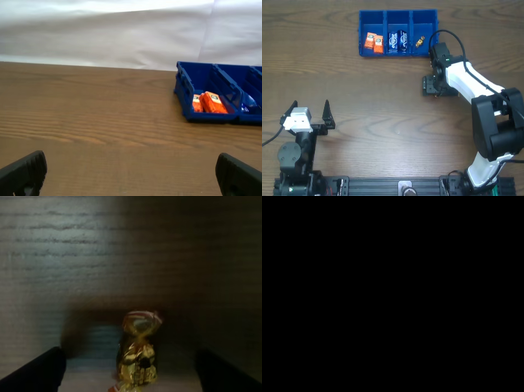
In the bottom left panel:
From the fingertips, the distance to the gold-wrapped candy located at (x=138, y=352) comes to 16 mm.
